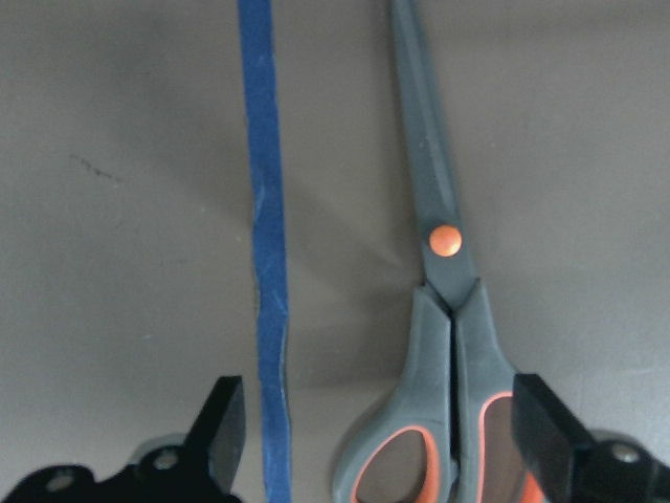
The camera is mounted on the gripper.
depth of point (553, 274)
Use cm. Answer in JSON. -> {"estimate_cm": 16.5}
depth of point (623, 86)
Use cm. Answer in JSON. -> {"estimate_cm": 15.7}
depth of point (197, 147)
Use cm. Answer in JSON. -> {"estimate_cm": 15.3}
depth of point (211, 287)
Use cm. Answer in JSON. -> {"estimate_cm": 16.0}
